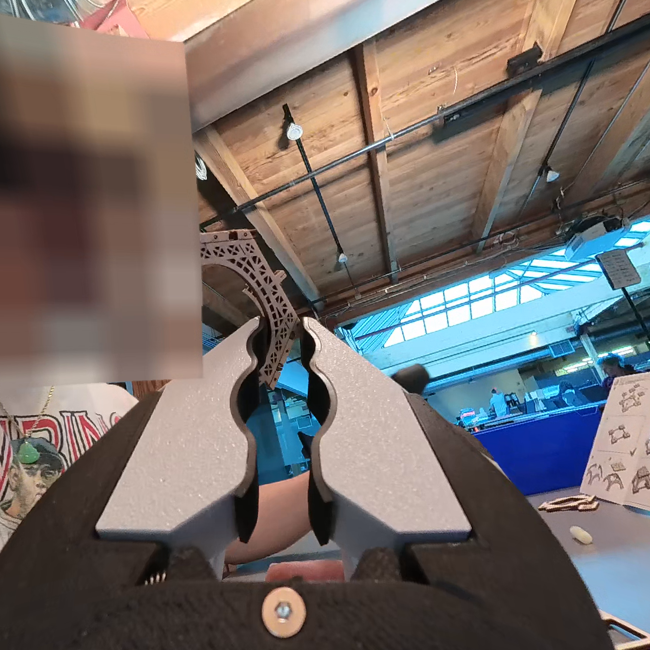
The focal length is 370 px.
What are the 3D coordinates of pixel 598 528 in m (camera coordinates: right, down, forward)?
(0.256, 0.197, 0.373)

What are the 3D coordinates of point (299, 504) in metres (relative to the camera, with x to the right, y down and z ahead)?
(-0.036, 0.229, 0.448)

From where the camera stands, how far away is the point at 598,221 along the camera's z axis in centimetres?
513.6

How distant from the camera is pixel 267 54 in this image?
1.821m

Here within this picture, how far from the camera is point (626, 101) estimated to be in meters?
4.222

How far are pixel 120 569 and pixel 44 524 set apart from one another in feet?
0.058

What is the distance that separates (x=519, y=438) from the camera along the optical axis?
600 millimetres

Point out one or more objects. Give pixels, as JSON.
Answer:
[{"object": "lattice arch", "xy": [272, 313]}]

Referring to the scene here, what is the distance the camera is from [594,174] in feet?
16.415

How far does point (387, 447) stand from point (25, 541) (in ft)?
0.223

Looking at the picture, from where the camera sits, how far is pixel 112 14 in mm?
1640

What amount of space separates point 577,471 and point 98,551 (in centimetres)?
68.9

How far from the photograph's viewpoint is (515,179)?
4.901 meters

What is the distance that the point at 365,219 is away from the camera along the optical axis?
15.512 ft
